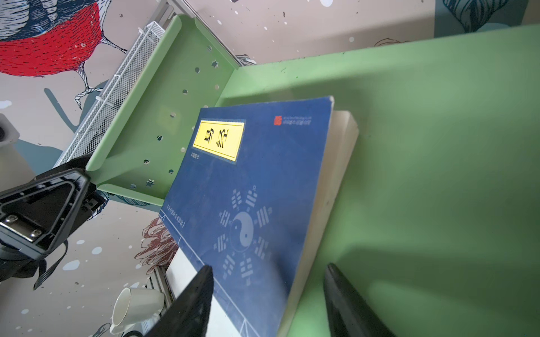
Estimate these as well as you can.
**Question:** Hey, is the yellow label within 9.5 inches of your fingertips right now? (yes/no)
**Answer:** yes

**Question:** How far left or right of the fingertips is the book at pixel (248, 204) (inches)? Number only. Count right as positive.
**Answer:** -0.5

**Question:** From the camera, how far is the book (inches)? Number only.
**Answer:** 4.9

